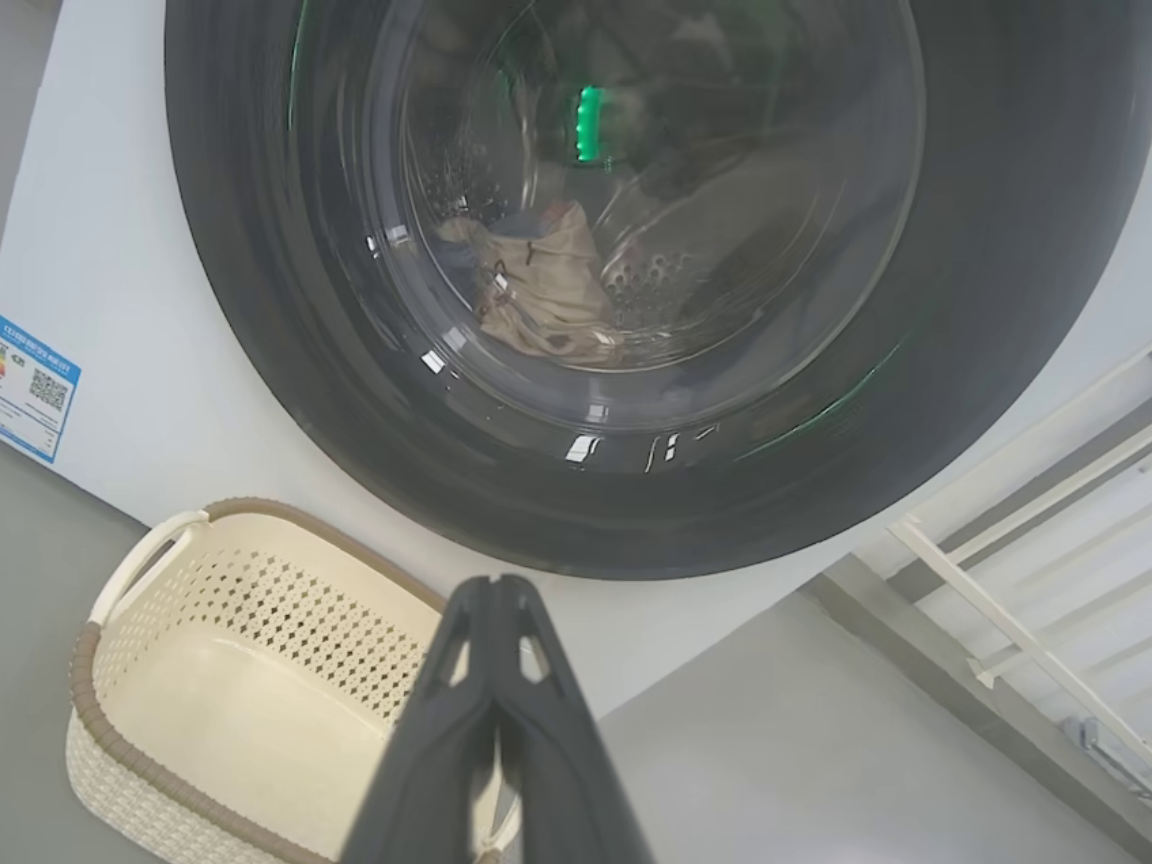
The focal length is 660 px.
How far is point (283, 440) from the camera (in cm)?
48.8
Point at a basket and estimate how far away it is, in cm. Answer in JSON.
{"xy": [257, 630], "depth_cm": 57.2}
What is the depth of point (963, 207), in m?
0.326
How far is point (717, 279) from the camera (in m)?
0.423
